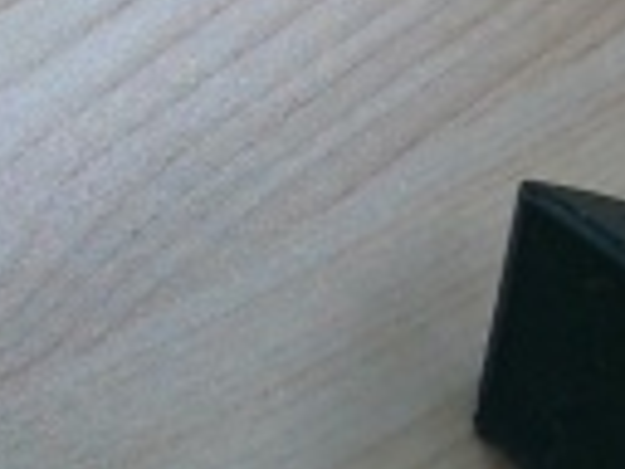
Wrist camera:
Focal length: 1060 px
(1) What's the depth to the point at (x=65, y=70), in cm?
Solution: Roughly 11.9 cm.
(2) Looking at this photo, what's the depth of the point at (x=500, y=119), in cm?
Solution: Roughly 13.1 cm.
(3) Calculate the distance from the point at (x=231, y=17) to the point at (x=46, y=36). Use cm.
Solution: Roughly 2.2 cm.
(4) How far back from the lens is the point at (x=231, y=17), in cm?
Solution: Roughly 12.8 cm.
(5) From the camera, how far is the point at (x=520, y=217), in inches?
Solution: Roughly 4.0 in.
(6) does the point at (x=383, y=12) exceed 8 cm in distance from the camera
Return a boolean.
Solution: True
